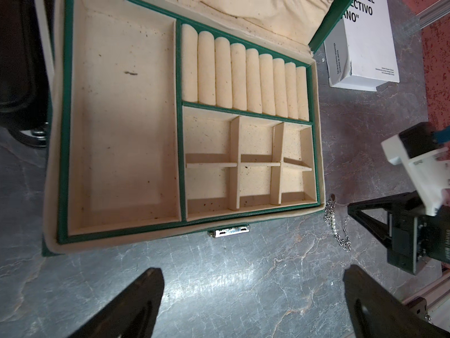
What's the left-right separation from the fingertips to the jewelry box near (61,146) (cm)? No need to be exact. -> 11 left
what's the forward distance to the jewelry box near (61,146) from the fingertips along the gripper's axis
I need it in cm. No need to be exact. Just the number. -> 4
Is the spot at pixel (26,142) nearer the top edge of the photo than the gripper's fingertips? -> yes
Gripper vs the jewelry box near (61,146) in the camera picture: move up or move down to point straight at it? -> up
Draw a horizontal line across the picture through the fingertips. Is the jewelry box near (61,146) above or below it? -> above
